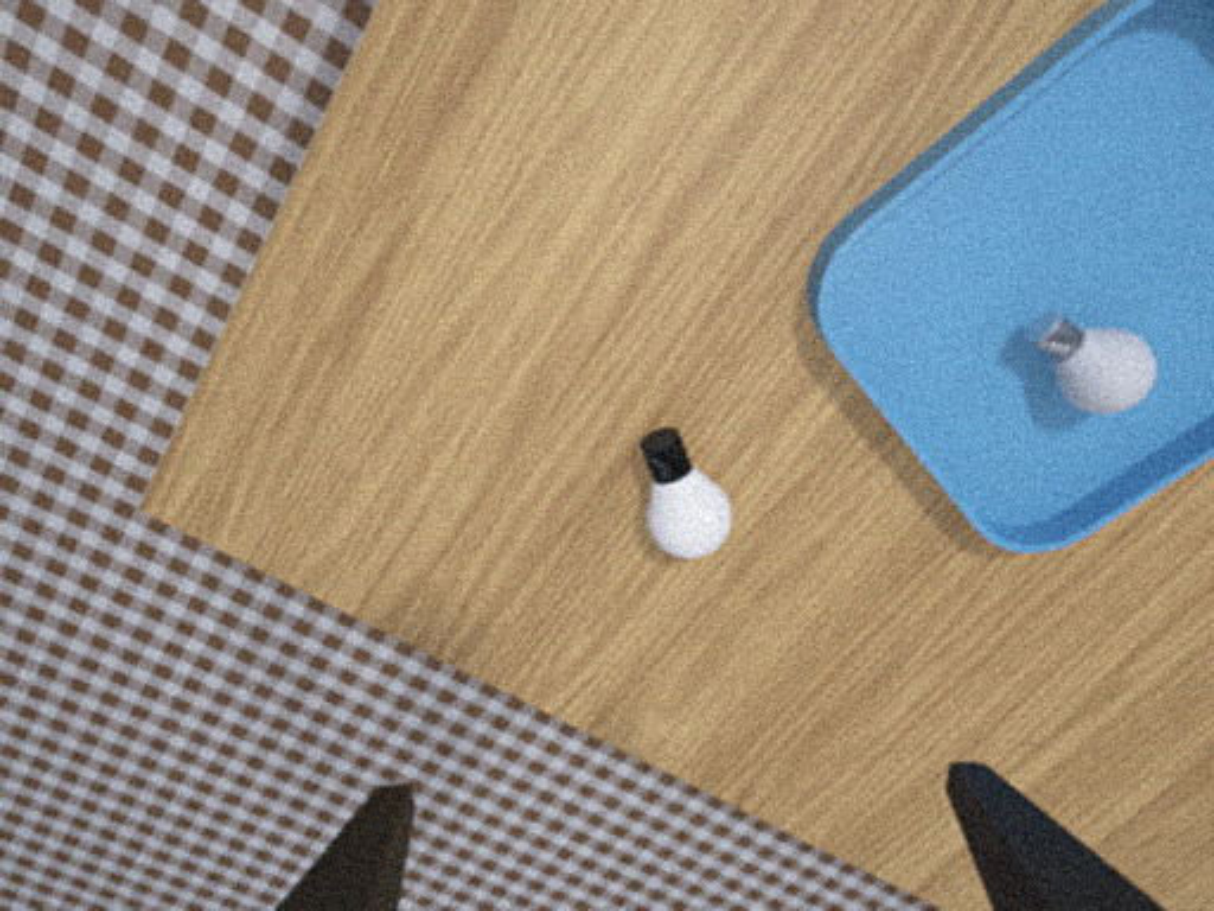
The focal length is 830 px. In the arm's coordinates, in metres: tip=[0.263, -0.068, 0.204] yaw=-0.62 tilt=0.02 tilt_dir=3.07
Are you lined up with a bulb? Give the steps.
Bulb: pixel (681, 499)
Spot straight below the gripper: (635, 358)
Gap right in the image ≈ 0.016 m
Gap up in the image ≈ -0.048 m
Image right, in the arm's axes = (cos(yaw), sin(yaw)) = (cos(-0.62), sin(-0.62)) = (0.814, -0.581)
Image up, in the arm's axes = (-sin(yaw), cos(yaw)) = (0.581, 0.814)
Move = gap right * image right + gap up * image up = 0.016 * (0.814, -0.581) + (-0.048) * (0.581, 0.814) = (-0.015, -0.048) m
Target = tip + move = (0.263, -0.068) + (-0.015, -0.048) = (0.248, -0.116) m
Length of the move = sqrt((-0.015)^2 + (-0.048)^2) = 0.050 m
Lined up (within 0.02 m)? 0.050 >= 0.02, so no
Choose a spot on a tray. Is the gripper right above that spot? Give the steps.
Tray: pixel (1037, 243)
Spot straight below the gripper: (635, 358)
Gap right in the image ≈ 0.147 m
Gap up in the image ≈ 0.040 m
Image right, in the arm's axes = (cos(yaw), sin(yaw)) = (cos(-0.62), sin(-0.62)) = (0.814, -0.581)
Image up, in the arm's axes = (-sin(yaw), cos(yaw)) = (0.581, 0.814)
Move = gap right * image right + gap up * image up = 0.147 * (0.814, -0.581) + 0.040 * (0.581, 0.814) = (0.143, -0.053) m
Target = tip + move = (0.263, -0.068) + (0.143, -0.053) = (0.406, -0.121) m
Length of the move = sqrt(0.143^2 + (-0.053)^2) = 0.153 m
Lined up (within 0.02 m)? 0.153 >= 0.02, so no
